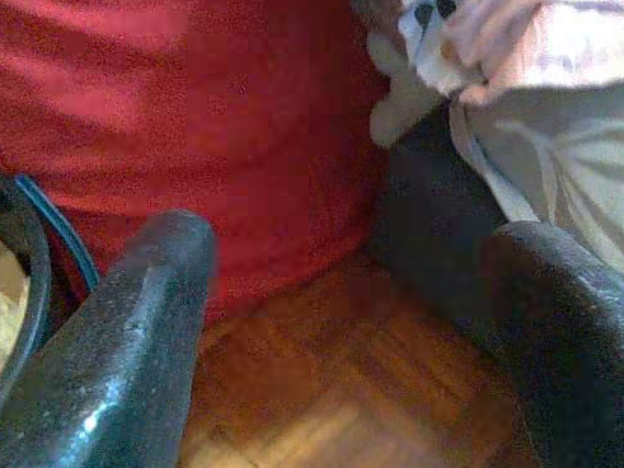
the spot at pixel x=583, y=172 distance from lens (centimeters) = 35
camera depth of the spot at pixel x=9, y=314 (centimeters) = 44
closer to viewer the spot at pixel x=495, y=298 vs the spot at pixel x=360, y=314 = spot at pixel x=495, y=298
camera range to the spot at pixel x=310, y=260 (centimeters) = 61
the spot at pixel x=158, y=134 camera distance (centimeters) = 39
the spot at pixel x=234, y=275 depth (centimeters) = 56
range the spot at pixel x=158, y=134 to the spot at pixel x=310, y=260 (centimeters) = 27
